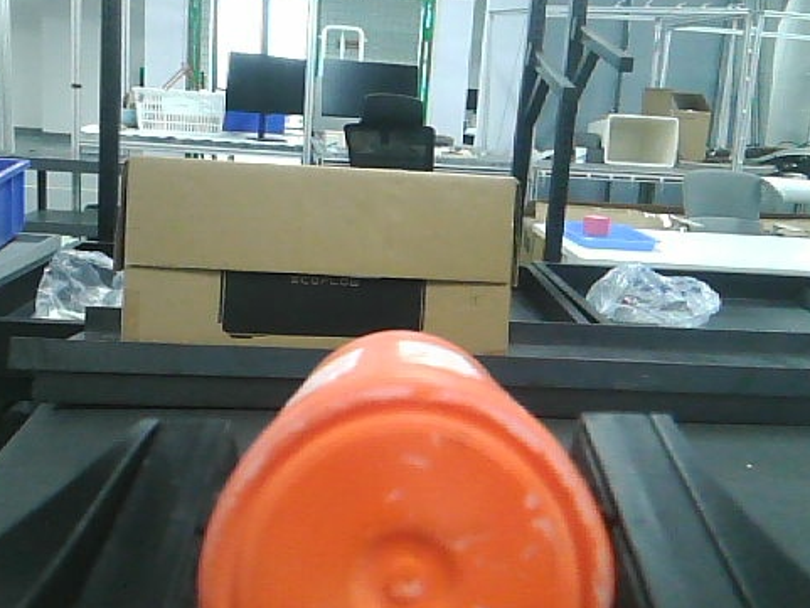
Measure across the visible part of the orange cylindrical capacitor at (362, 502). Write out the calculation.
Real size ≈ 3.8 cm
Edge pixels: (216, 502), (595, 502)
Size in the image = 595 - 216 = 379 px
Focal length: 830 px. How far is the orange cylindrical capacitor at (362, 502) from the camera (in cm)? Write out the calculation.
Depth = focal length · real size / size in the image = 830 · 3.8 / 379 = 8.3 cm
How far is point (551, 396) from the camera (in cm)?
101.6
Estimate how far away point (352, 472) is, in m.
0.083
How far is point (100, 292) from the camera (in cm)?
141.9
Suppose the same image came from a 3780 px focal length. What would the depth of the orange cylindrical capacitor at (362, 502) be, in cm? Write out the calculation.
Depth = focal length · real size / size in the image = 3780 · 3.8 / 379 = 37.9 cm
